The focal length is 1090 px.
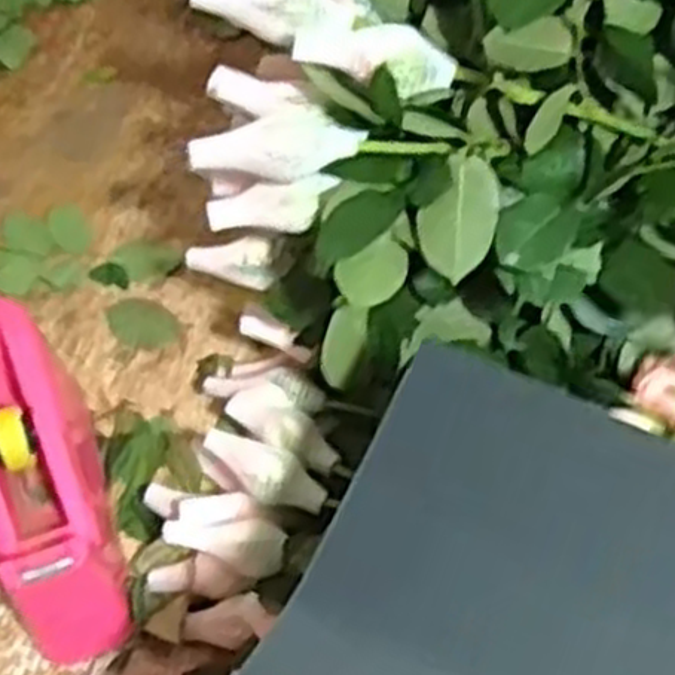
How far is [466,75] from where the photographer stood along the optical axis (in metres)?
0.586

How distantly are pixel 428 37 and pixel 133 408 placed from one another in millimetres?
321

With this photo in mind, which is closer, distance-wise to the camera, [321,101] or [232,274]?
[321,101]

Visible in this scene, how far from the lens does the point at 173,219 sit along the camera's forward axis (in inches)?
32.97

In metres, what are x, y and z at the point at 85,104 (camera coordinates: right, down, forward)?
(-0.196, -0.178, 0.899)

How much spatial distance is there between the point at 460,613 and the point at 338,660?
0.213 feet

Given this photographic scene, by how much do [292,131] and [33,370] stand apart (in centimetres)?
21.8

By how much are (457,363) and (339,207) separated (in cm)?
10.9

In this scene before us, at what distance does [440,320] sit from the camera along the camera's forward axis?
646mm

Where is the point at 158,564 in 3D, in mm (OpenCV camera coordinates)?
(-113, 143, 682)

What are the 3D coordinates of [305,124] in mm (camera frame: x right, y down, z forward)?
(-16, -108, 587)

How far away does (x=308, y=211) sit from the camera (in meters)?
0.605

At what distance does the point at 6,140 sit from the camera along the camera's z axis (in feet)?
2.840

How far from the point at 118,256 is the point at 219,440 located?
21.2cm

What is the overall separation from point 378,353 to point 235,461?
10.8 centimetres

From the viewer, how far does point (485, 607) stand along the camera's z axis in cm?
49.1

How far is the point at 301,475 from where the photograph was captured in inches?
25.29

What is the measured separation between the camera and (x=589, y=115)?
0.579 metres

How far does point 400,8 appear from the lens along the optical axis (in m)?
0.622
